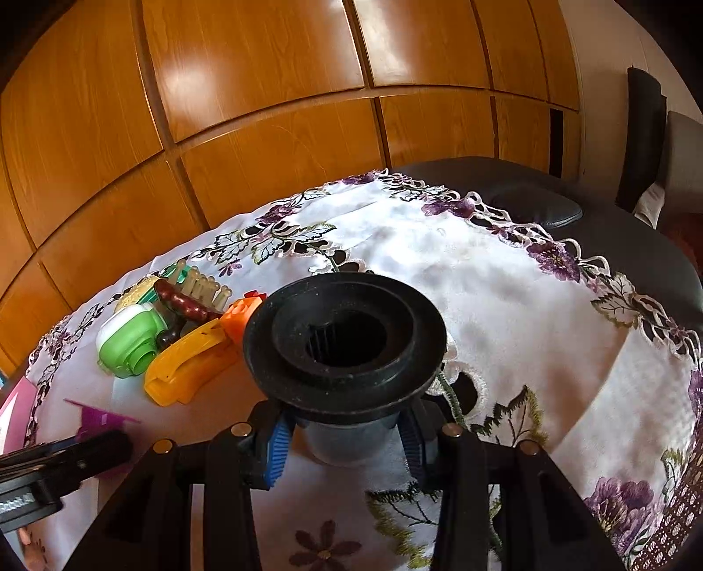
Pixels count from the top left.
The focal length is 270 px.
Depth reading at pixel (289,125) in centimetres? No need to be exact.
40
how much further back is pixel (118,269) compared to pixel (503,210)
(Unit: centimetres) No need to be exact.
13
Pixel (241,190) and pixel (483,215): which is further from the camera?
pixel (241,190)
